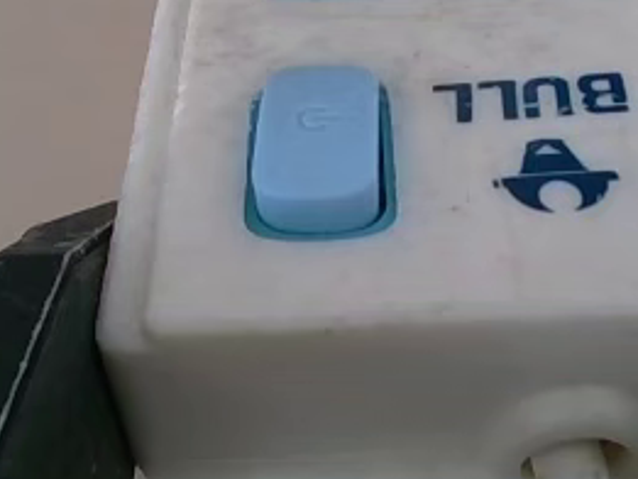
Claim one says the switch at (319, 118) is the smaller object; claim two says the power strip at (443, 230) is the smaller object. Which is right, claim one or claim two? claim one
To describe the switch at (319, 118) compared to the power strip at (443, 230) in real life, which word is inaccurate, bigger or smaller? bigger
If the power strip at (443, 230) and the switch at (319, 118) traded places, would the switch at (319, 118) end up to the left or right of the power strip at (443, 230)? right
